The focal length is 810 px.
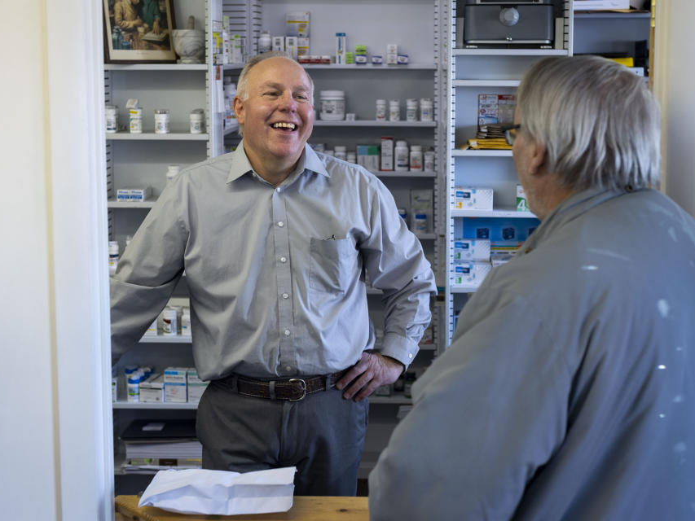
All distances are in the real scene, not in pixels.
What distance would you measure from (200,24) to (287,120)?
219 centimetres

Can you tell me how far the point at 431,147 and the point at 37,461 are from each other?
158 inches

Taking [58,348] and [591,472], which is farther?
[58,348]

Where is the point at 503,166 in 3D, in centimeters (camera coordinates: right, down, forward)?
(79, -48, 413)

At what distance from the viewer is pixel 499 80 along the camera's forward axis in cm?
401

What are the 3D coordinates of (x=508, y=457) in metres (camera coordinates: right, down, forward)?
(0.21, 0.26, 1.06)

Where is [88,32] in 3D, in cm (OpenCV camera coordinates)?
(-44, -38, 136)

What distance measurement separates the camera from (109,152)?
427 cm

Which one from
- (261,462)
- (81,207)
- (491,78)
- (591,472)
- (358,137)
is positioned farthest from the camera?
(358,137)

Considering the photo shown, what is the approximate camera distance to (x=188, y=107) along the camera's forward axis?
4.32 m

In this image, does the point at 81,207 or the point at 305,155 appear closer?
the point at 81,207

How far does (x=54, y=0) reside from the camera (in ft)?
4.27

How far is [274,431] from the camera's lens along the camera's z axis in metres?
2.20

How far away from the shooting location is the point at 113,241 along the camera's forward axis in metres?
4.28

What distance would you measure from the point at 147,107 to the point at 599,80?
352cm

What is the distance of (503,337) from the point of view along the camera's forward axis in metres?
1.06

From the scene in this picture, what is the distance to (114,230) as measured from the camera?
4386 millimetres

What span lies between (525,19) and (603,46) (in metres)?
1.29

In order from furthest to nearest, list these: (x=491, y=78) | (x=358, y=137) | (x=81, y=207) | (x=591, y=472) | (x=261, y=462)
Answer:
(x=358, y=137)
(x=491, y=78)
(x=261, y=462)
(x=81, y=207)
(x=591, y=472)

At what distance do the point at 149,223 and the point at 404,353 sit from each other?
860 mm

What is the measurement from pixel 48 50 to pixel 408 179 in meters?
4.05

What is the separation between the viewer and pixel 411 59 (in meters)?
5.36

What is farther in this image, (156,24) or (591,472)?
(156,24)
